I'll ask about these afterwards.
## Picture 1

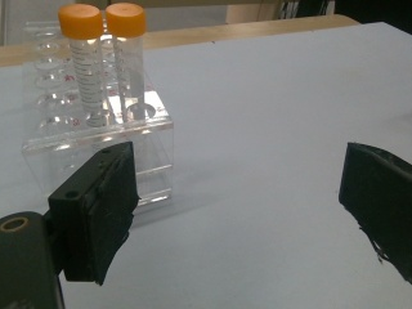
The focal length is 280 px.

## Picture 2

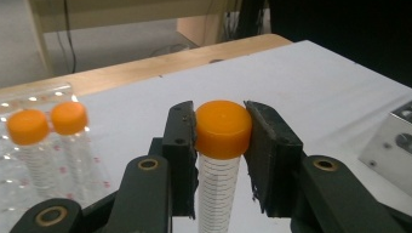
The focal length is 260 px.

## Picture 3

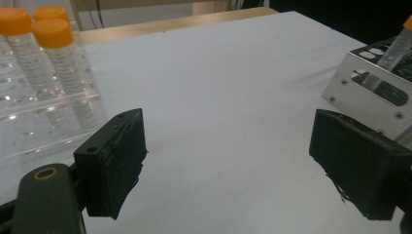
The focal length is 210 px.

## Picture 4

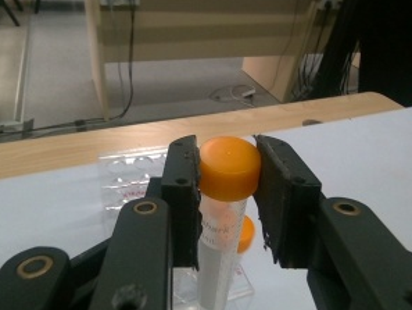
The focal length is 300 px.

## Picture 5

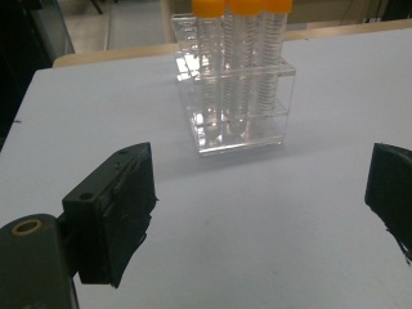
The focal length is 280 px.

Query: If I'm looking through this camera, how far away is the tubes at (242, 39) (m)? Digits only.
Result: 0.193
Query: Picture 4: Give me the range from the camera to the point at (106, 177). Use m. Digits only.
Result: 0.251
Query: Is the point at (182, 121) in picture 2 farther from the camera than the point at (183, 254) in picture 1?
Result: nope
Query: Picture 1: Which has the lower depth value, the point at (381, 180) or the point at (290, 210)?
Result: point at (381, 180)
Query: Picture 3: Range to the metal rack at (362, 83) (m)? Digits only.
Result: 0.267
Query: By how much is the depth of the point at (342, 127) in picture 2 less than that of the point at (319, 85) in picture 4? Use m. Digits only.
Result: 1.170
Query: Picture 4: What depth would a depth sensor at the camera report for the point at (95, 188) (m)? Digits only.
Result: 0.331
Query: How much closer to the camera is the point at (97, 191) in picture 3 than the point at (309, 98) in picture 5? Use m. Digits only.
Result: 0.244
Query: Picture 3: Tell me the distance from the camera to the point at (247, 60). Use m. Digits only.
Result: 0.370
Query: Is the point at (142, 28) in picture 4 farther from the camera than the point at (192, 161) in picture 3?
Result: yep
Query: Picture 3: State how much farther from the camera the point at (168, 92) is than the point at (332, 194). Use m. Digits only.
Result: 0.082
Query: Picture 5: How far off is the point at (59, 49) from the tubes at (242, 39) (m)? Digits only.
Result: 1.609
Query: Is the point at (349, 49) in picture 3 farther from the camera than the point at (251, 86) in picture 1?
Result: yep
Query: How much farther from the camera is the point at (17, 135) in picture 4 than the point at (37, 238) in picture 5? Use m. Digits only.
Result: 1.355
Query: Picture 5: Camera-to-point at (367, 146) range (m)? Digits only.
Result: 0.244
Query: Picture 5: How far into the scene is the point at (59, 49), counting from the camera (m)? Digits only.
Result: 1.520
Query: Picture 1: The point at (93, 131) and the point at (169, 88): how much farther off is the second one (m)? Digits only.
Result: 0.164
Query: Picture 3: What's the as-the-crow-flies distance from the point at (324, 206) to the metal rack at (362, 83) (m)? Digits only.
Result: 0.170
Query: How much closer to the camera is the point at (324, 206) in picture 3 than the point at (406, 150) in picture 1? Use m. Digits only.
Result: 0.088
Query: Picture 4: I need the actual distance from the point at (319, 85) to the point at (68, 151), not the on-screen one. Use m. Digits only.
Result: 1.426
